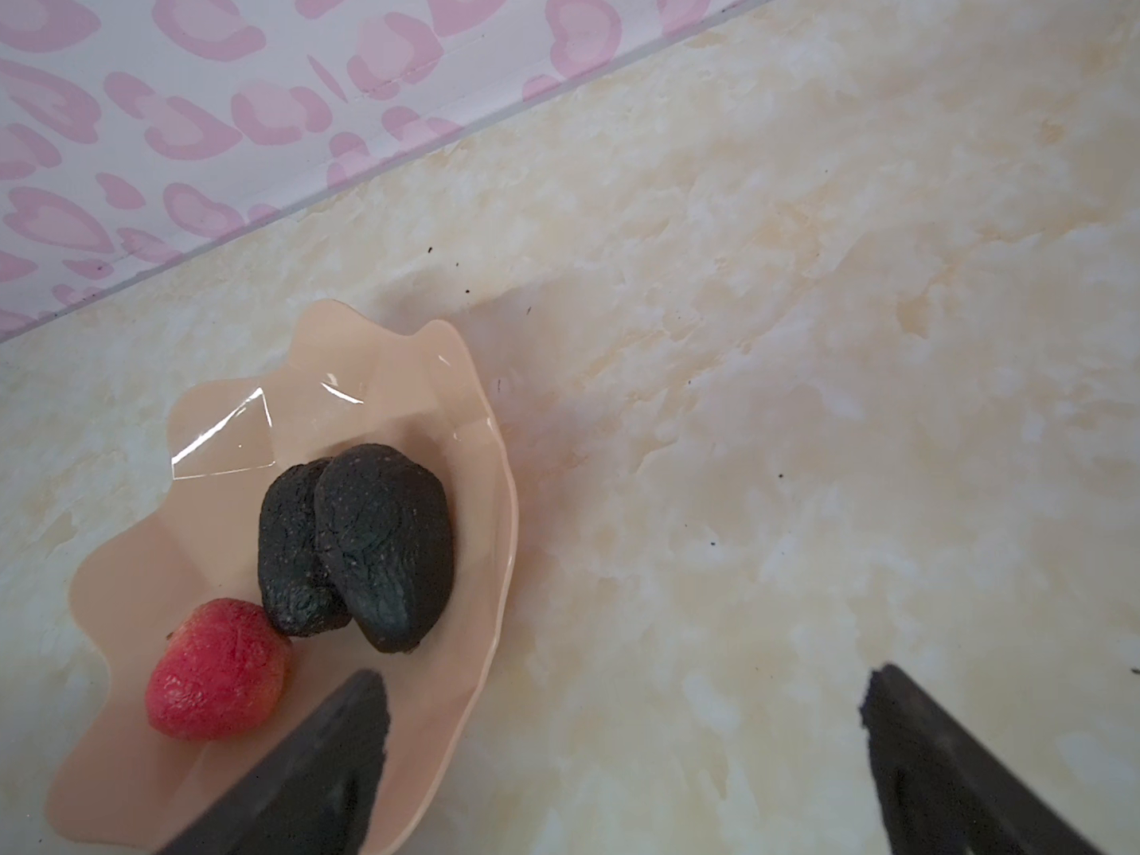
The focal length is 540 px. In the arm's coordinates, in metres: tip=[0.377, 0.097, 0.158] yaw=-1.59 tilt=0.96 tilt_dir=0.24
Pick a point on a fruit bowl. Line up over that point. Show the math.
Fruit bowl: at (362, 383)
Going straight down, the gripper lands at: (739, 678)
Gap right in the image ≈ -0.192 m
Gap up in the image ≈ 0.140 m
Image right, in the arm's axes = (cos(yaw), sin(yaw)) = (cos(-1.59), sin(-1.59)) = (-0.019, -1.000)
Image up, in the arm's axes = (-sin(yaw), cos(yaw)) = (1.000, -0.019)
Move = gap right · image right + gap up · image up = -0.192 · (-0.019, -1.000) + 0.140 · (1.000, -0.019) = (0.144, 0.189) m
New position = tip + move = (0.377, 0.097) + (0.144, 0.189) = (0.521, 0.286) m
Length of the move = √(0.144² + 0.189²) = 0.238 m
Lined up already (within 0.02 m)? 0.238 ≥ 0.02, so no
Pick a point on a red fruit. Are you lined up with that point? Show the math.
Red fruit: at (219, 675)
Going straight down, the gripper lands at: (739, 678)
Gap right in the image ≈ -0.219 m
Gap up in the image ≈ 0.002 m
Image right, in the arm's axes = (cos(yaw), sin(yaw)) = (cos(-1.59), sin(-1.59)) = (-0.019, -1.000)
Image up, in the arm's axes = (-sin(yaw), cos(yaw)) = (1.000, -0.019)
Move = gap right · image right + gap up · image up = -0.219 · (-0.019, -1.000) + 0.002 · (1.000, -0.019) = (0.006, 0.219) m
New position = tip + move = (0.377, 0.097) + (0.006, 0.219) = (0.383, 0.316) m
Length of the move = √(0.006² + 0.219²) = 0.219 m
Lined up (within 0.02 m)? 0.219 ≥ 0.02, so no
